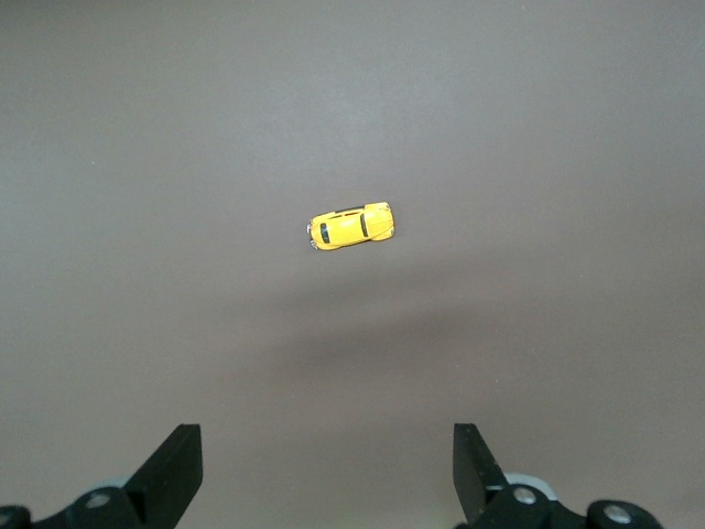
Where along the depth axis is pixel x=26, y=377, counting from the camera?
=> 61.1 cm.
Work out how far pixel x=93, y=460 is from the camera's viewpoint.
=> 63.5 cm.
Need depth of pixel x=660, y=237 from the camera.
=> 55.3 cm.
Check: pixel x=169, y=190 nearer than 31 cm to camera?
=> No.
